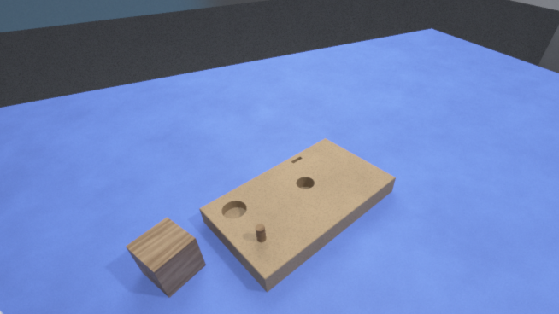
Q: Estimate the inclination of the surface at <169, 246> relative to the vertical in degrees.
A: 90
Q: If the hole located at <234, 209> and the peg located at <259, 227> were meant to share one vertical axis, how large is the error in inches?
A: 1.6
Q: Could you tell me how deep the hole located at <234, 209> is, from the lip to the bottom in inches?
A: 0.4
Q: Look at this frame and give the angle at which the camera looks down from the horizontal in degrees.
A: 37
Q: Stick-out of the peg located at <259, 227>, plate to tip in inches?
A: 0.5
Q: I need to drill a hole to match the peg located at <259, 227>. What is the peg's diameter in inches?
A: 0.3
